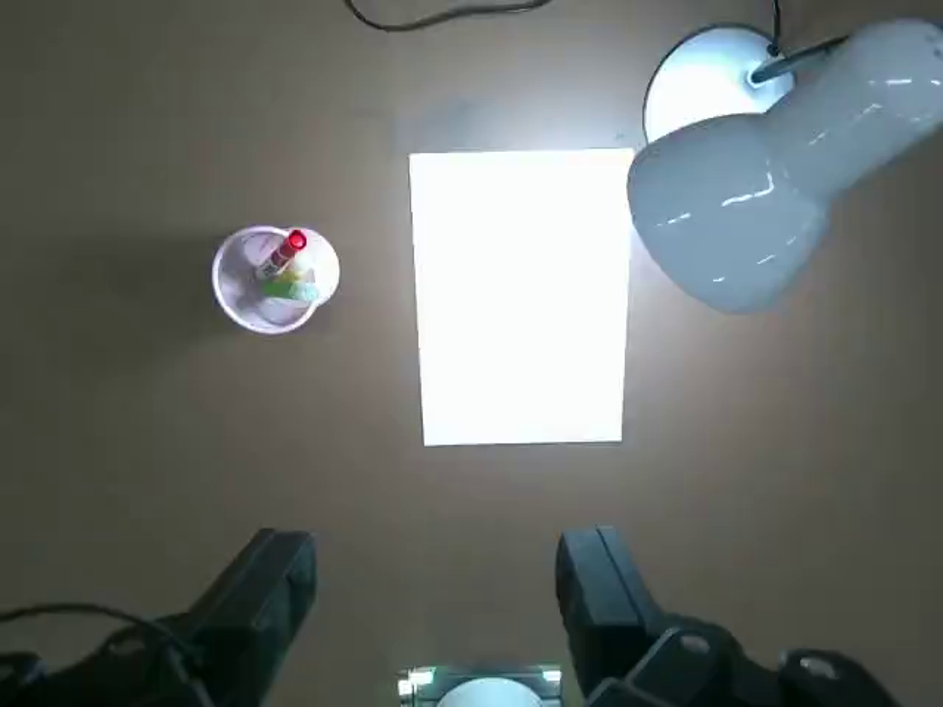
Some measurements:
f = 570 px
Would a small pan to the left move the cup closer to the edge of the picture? No
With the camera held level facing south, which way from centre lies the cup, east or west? East
